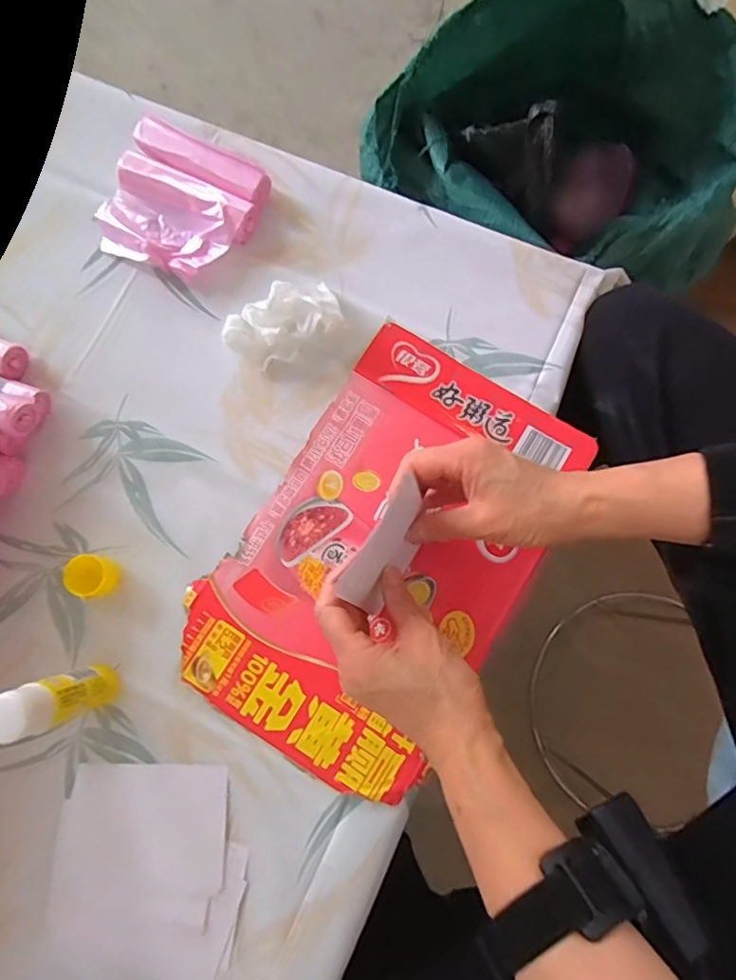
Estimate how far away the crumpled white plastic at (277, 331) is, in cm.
43.1
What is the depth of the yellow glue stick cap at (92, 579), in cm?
40.2
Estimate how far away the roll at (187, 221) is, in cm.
45.1
